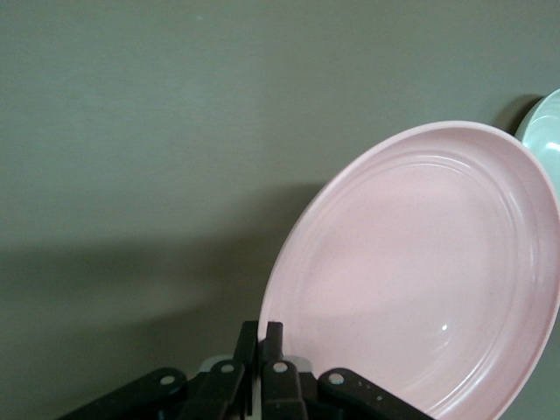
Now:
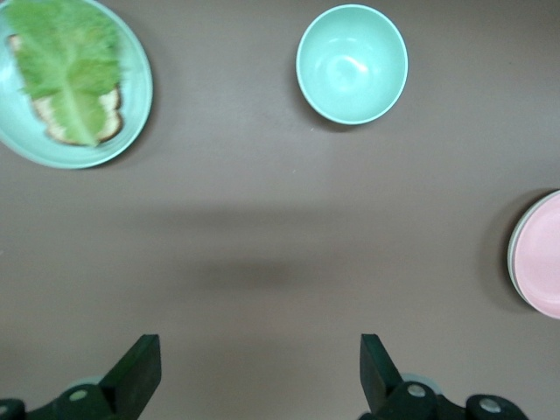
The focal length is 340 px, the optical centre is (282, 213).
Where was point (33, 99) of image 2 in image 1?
out of view
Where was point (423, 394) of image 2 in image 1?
on the gripper
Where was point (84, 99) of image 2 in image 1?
out of view
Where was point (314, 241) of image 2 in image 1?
[245, 164]
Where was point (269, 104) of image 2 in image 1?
out of view
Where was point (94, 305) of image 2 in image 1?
out of view
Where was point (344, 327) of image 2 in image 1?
hidden
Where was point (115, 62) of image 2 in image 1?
out of view
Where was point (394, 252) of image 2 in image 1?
hidden
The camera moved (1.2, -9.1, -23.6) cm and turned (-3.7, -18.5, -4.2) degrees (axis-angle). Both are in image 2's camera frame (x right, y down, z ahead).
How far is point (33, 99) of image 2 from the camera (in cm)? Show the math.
Match in image 1: out of view, so can't triangulate
Estimated depth ≈ 40.2 cm
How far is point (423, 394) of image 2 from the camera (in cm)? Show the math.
Match in image 1: it moves with the camera, so can't triangulate
Estimated depth ≈ 10.1 cm
